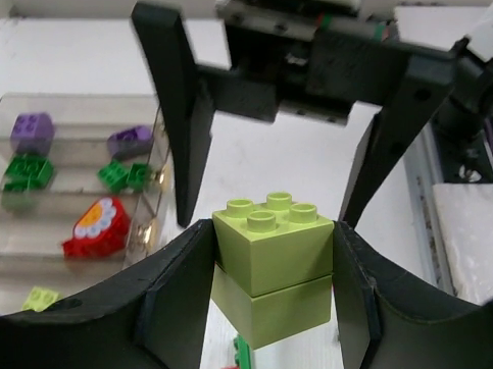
> Perspective aside, which is smaller, the pale yellow-green lego at pixel (274, 242) or the purple brick at pixel (33, 134)?
the pale yellow-green lego
> To land on the pale yellow-green lego at pixel (274, 242), should the purple brick at pixel (33, 134) move up or down on screen?
down
> If the robot picked up the purple brick at pixel (33, 134), which horizontal direction would it need to carry it to reach the pale yellow-green lego at pixel (274, 242)?
right
> The purple brick at pixel (33, 134) stays put; to reach it, must the pale yellow-green lego at pixel (274, 242) move farther from the camera or closer to it?
farther
